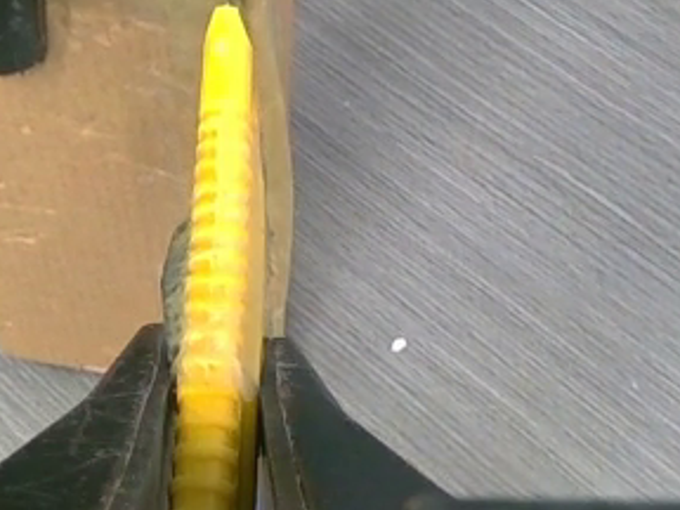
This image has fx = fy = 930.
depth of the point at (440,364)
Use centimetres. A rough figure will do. roughly 33 cm
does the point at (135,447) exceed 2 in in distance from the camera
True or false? true
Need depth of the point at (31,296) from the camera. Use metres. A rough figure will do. roughly 0.27 m
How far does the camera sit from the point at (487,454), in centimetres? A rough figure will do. roughly 32 cm
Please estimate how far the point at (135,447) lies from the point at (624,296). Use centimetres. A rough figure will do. roughly 28 cm
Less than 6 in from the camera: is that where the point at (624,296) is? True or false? false
